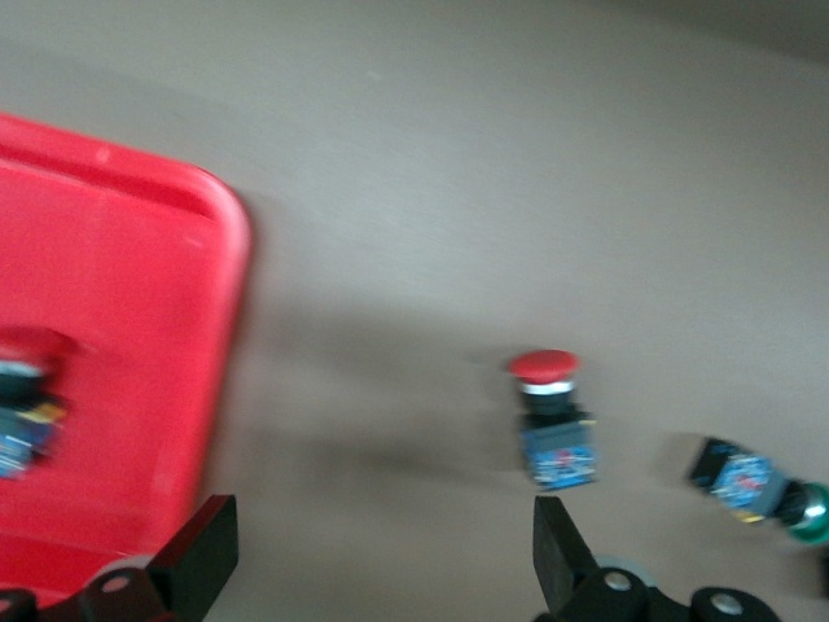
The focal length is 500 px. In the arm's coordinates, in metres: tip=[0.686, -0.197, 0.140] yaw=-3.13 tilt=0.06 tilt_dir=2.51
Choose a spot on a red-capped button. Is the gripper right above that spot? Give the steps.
Red-capped button: pixel (23, 403)
Going straight down, the gripper lands at: (389, 387)
Offset right in the image ≈ -0.201 m
Offset up in the image ≈ 0.004 m
Image right, in the arm's axes = (cos(yaw), sin(yaw)) = (cos(-3.13), sin(-3.13)) = (-1.000, -0.012)
Image up, in the arm's axes = (-sin(yaw), cos(yaw)) = (0.012, -1.000)
Move = offset right × image right + offset up × image up = -0.201 × (-1.000, -0.012) + 0.004 × (0.012, -1.000) = (0.201, -0.002) m
Goal = tip + move = (0.686, -0.197) + (0.201, -0.002) = (0.887, -0.199) m
Distance to move = √(0.201² + (-0.002)²) = 0.201 m
Lined up (within 0.02 m)? 0.201 ≥ 0.02, so no
